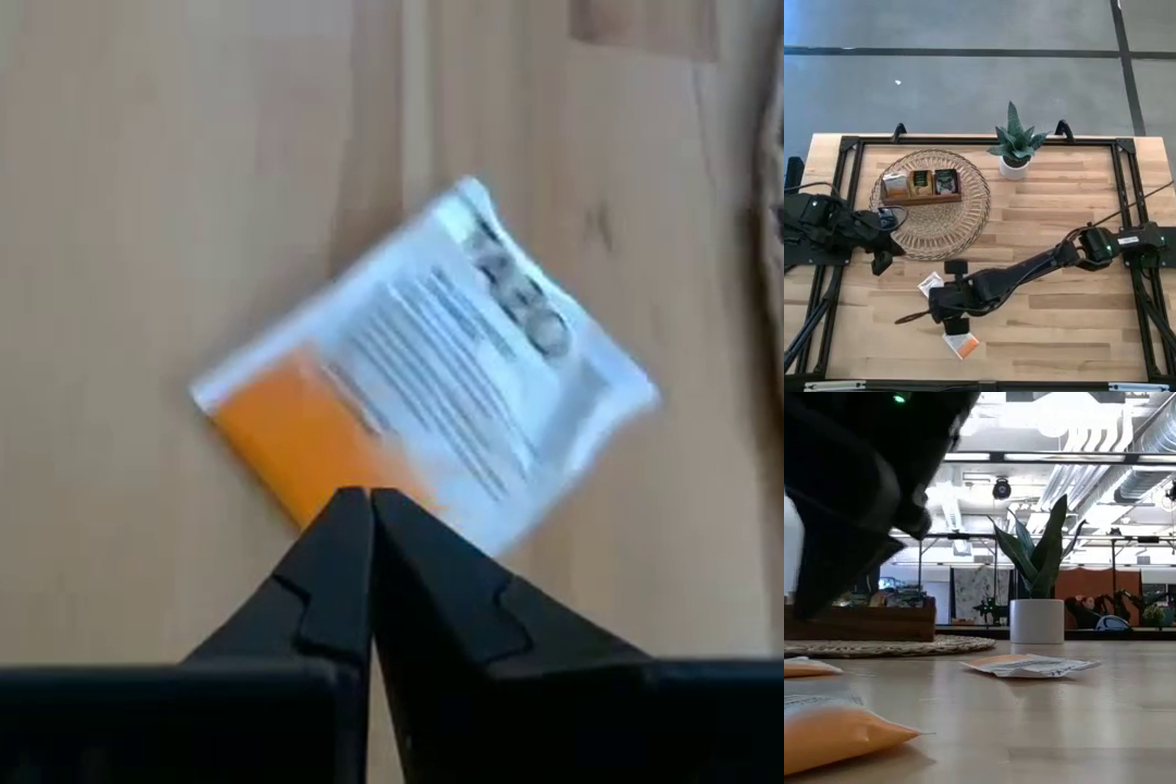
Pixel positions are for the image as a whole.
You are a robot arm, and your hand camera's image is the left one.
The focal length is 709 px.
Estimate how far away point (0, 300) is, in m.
0.14
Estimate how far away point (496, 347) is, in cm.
15.5
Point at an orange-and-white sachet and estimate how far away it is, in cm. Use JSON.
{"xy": [429, 358], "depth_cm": 15.1}
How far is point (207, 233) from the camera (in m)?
0.15
